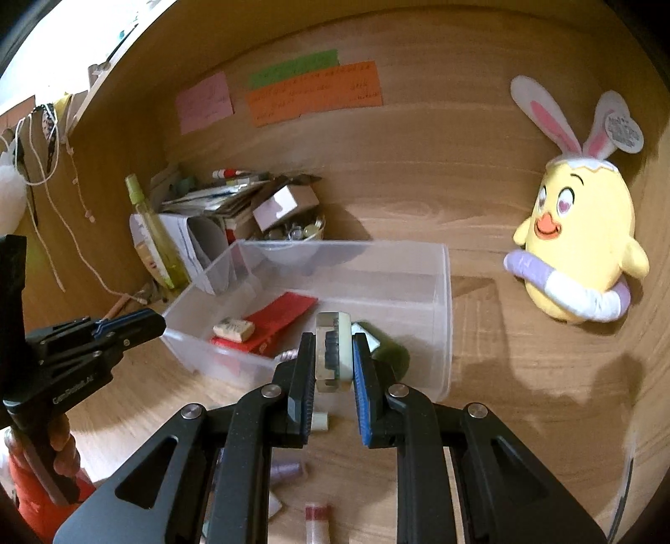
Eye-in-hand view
Need the farther of point (278, 377) and point (530, 391) from the camera.
Answer: Point (530, 391).
Can you tell if point (171, 185) is more than 78 cm away from the camera? Write 1 for yes and 0 for no.
Answer: 0
How far does point (171, 185) sit from point (530, 391)?
Answer: Approx. 63 cm.
Straight-line distance, point (380, 233) to point (275, 59)?
Answer: Approx. 32 cm.
From this vantage point, how far off is point (251, 86)?
Answer: Approx. 30 cm.
